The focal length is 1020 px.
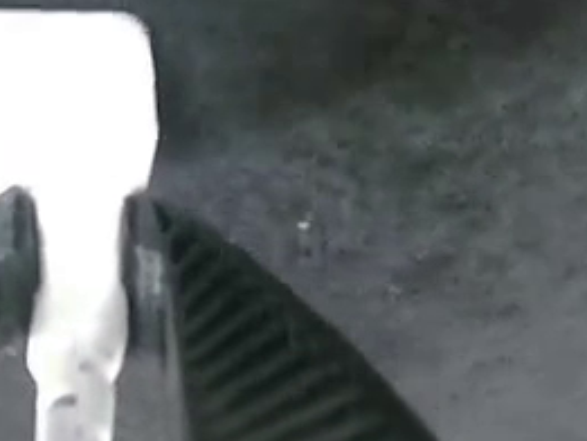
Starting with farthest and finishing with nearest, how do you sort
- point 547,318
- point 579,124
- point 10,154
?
point 547,318, point 579,124, point 10,154

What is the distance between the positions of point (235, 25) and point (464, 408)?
0.380 feet

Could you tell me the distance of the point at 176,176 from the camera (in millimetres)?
146

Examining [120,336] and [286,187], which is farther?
[286,187]

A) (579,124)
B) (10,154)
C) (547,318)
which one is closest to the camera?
(10,154)

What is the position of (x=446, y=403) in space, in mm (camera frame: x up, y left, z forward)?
(-35, -29, 213)

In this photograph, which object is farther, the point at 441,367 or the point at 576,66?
the point at 441,367

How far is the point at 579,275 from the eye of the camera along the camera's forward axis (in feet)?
0.59

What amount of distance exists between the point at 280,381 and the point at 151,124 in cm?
3.8

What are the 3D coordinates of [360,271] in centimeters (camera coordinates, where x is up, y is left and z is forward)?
(-0.8, -1.1, 17.2)

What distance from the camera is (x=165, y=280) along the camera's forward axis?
0.382 feet

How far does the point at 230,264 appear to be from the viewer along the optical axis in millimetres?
118

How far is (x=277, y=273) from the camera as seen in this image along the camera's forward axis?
0.17 m

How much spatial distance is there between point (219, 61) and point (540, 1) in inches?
1.56

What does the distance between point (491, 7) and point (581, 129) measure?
1.14 inches

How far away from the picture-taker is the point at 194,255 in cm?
12.0

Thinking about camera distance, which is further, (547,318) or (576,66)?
(547,318)

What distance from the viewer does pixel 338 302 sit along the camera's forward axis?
17.9 cm

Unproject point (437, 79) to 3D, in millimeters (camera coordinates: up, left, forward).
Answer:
(18, -19, 137)

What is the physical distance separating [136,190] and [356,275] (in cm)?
5.5

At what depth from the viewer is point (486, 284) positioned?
0.18 meters

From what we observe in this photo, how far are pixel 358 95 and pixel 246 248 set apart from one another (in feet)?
0.12

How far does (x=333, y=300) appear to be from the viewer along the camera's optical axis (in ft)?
0.58
